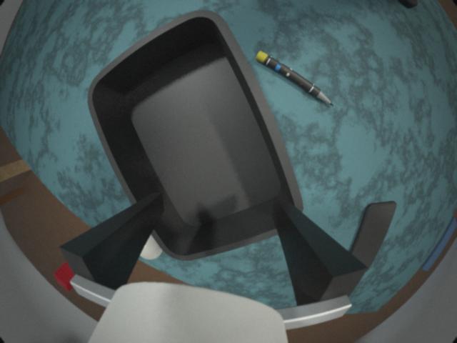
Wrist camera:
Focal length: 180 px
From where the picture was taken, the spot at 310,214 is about 7.6 inches away.
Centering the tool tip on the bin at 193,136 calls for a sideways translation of 1.1 inches to the left.
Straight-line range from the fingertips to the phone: 9.5 inches.
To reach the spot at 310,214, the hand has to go right.
